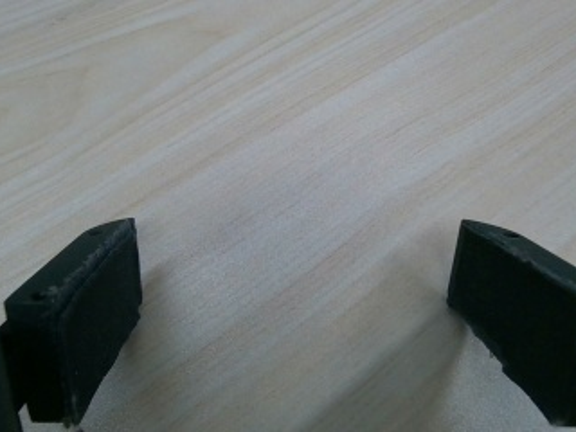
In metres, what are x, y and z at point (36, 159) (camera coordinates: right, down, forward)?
(-0.082, -0.019, 0.122)

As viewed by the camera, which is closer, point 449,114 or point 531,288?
point 531,288

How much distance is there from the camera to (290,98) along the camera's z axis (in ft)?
0.459

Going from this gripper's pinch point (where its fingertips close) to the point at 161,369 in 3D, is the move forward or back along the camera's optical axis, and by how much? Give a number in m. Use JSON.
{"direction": "back", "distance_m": 0.017}

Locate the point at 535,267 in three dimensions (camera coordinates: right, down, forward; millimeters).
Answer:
(44, 9, 72)

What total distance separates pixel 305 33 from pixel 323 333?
0.382ft

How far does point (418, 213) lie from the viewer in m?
0.122

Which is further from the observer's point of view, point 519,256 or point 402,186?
point 402,186

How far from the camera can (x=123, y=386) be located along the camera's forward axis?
0.094m

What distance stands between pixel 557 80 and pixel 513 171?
0.049 meters

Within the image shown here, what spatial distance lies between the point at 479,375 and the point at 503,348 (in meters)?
0.026

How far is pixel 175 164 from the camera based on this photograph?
4.89 inches

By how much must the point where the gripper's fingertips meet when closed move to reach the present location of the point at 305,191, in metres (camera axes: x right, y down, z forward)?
(0.003, -0.015, 0.009)

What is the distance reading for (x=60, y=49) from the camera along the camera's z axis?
0.145 meters

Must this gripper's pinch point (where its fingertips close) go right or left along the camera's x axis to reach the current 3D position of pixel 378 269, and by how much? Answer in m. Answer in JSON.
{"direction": "right", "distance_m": 0.024}

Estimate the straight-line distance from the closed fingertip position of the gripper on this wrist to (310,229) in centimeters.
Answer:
0.7

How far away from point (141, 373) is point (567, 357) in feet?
0.293

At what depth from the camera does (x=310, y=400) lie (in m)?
0.096

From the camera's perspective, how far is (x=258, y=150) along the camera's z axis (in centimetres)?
12.9

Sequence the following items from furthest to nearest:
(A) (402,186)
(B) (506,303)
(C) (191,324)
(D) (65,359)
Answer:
(A) (402,186)
(C) (191,324)
(B) (506,303)
(D) (65,359)

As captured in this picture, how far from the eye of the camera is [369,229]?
11.8 cm

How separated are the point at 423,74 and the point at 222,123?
0.078m

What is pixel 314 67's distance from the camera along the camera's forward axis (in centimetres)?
14.7

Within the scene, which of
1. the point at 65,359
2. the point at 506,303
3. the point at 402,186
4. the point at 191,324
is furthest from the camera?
the point at 402,186

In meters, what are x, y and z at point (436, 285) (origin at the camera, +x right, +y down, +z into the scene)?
(0.041, 0.019, 0.112)

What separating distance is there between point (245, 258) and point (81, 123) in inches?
2.99

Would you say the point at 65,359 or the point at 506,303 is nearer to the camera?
the point at 65,359
